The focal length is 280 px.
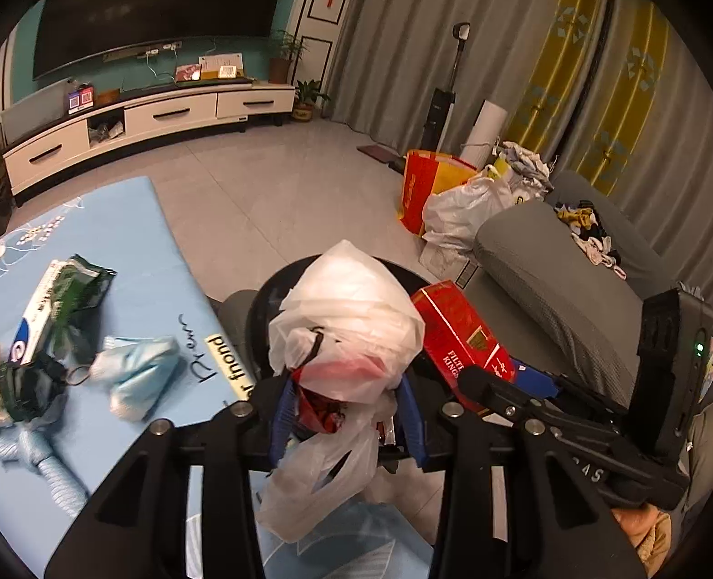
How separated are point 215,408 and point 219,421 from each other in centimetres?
13.5

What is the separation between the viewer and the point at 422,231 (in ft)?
3.830

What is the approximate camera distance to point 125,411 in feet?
0.400

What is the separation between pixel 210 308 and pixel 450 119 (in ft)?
5.812

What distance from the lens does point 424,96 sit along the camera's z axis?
1.623m

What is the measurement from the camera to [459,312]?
17.2 centimetres

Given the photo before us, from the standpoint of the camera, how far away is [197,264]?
2.567 ft

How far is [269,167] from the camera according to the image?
132.0 cm

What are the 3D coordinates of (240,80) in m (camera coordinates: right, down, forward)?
(-0.744, -1.374, 1.342)

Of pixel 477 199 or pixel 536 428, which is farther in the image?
pixel 477 199

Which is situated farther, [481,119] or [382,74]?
[382,74]

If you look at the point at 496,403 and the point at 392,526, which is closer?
the point at 496,403

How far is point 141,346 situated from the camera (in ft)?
0.454

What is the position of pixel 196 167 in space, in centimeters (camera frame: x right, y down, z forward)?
(-81.7, -62.7, 116.8)

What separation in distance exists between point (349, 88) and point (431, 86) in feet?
2.658

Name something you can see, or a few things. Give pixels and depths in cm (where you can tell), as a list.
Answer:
- light blue tabletop (143,231): 26.0 cm
- grey fabric sofa (562,286): 51.8 cm
- full white plastic bag (462,209): 84.0 cm
- crumpled dark green foil packet (79,286)
- crumpled white translucent plastic bag (348,313): 9.7 cm
- scrunched pale blue face mask (139,373): 13.2 cm

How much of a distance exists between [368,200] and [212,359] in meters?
1.236

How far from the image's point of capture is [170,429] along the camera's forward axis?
58mm
